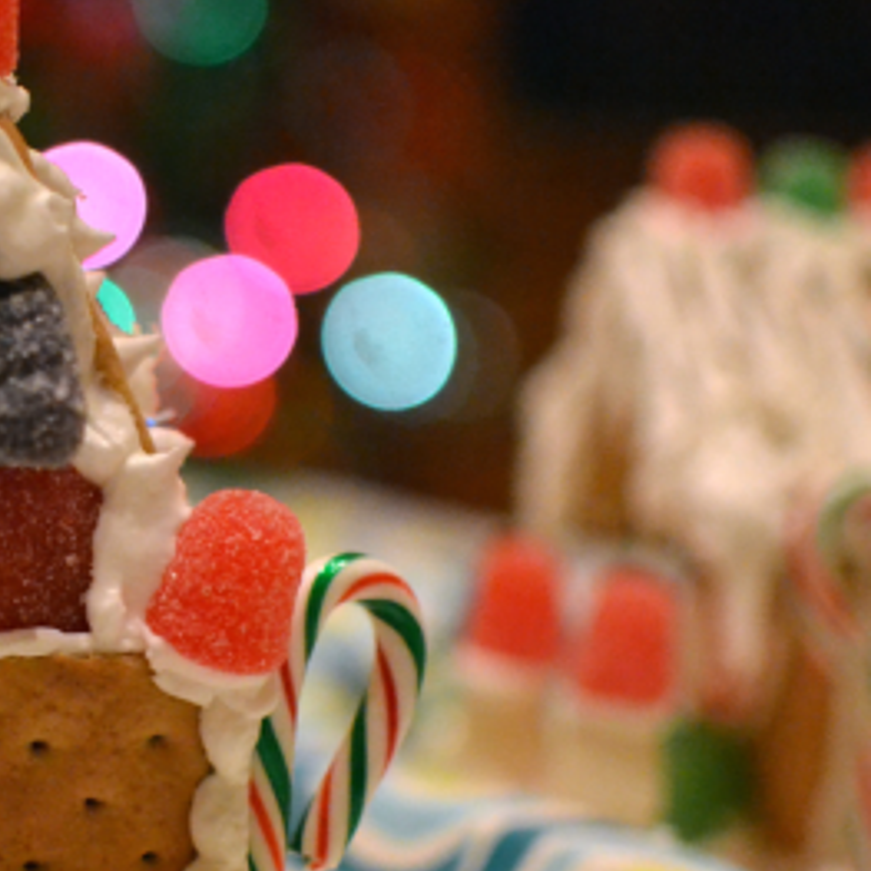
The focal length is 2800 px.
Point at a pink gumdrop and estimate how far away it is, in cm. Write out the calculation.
Pixel: (233, 584)
Edges: (210, 667), (256, 491)
Span in pixels = √((256 − 210)² + (667 − 491)²) = 182 px
Real span ≈ 2.2 cm
Depth = focal length × real span / span in pixels = 2800 × 2.2 / 182 = 33.8 cm
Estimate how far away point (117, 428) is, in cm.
34.6
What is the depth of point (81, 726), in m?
0.35
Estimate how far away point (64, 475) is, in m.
0.34
